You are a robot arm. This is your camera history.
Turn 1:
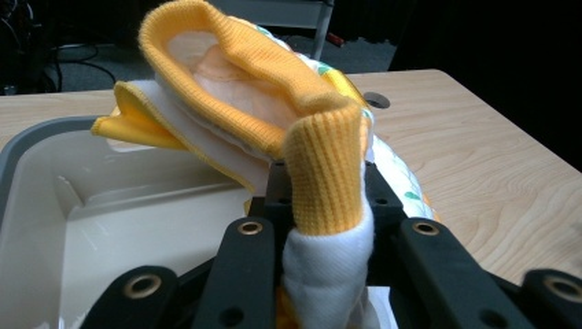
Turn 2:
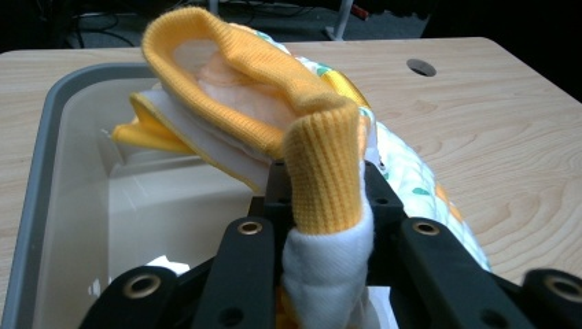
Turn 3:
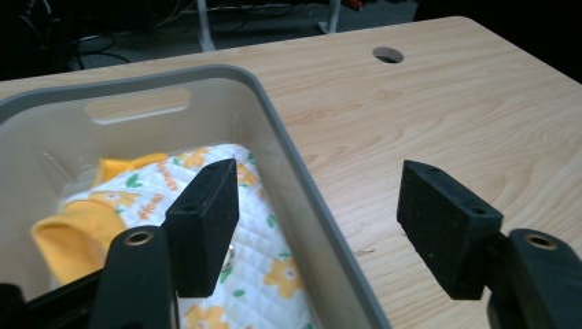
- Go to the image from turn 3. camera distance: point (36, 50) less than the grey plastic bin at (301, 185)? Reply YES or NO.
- NO
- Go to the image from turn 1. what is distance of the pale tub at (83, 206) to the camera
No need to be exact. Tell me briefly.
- Depth: 27 centimeters.
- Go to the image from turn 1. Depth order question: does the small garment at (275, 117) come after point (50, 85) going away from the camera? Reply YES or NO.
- NO
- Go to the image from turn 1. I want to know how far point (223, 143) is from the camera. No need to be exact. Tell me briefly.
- I'd say 14 centimeters.
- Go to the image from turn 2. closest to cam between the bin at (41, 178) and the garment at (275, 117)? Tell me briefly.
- Pretty sure it's the garment.
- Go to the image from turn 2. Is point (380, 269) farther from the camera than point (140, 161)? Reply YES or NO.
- NO
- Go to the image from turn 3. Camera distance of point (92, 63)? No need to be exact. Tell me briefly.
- Roughly 146 centimeters from the viewpoint.
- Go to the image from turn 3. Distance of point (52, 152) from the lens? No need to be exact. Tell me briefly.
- About 24 centimeters from the camera.
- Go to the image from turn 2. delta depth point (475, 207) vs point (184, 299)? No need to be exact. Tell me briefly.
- Depth difference is 24 centimeters.
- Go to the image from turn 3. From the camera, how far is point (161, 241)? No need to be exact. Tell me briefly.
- About 6 centimeters.
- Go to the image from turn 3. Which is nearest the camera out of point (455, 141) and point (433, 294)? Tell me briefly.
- point (433, 294)
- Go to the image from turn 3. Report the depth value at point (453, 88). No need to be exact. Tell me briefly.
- Somewhere near 42 centimeters.
